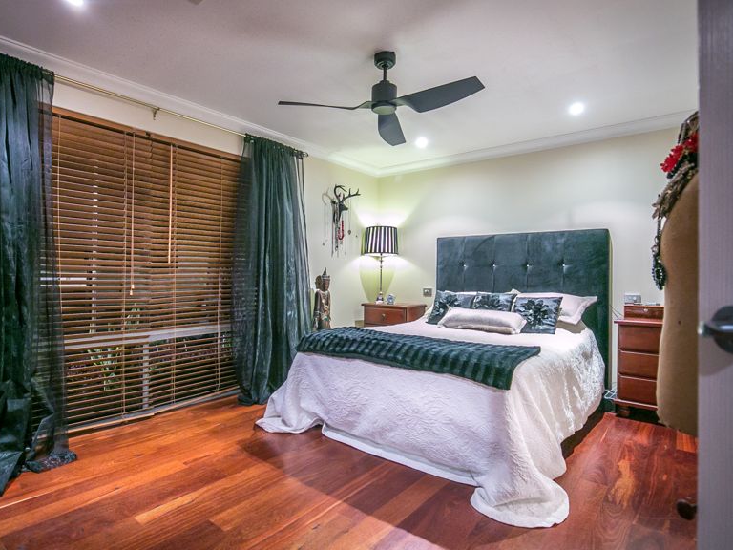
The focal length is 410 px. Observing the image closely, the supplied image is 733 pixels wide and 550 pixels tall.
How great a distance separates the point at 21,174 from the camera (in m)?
2.36

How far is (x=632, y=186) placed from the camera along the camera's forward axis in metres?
3.82

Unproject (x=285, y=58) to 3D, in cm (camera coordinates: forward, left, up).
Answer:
(265, 53, 140)

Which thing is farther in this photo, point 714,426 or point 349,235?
point 349,235

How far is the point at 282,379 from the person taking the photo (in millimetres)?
3870

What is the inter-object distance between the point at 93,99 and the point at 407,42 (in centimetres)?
223

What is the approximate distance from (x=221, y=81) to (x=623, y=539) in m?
3.50

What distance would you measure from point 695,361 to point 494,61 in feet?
7.88

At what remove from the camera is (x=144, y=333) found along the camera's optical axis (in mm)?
3120

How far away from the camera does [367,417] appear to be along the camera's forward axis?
8.51 feet

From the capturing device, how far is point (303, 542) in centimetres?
172

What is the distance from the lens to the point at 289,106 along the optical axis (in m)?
3.42

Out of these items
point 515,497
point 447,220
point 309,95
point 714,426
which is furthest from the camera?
point 447,220

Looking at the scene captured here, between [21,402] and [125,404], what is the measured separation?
2.66 ft

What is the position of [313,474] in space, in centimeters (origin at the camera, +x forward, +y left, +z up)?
(231, 30, -112)

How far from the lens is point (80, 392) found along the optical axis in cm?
280

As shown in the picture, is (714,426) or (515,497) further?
(515,497)

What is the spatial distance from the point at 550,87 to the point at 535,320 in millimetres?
1770

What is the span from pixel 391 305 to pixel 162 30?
10.8 ft

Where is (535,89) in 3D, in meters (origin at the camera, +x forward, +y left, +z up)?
(3.13, -1.24, 1.37)

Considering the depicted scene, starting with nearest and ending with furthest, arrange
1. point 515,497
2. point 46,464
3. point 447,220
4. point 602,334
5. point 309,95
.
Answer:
1. point 515,497
2. point 46,464
3. point 309,95
4. point 602,334
5. point 447,220

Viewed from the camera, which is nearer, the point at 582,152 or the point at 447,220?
the point at 582,152

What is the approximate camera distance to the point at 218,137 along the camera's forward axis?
12.0 feet
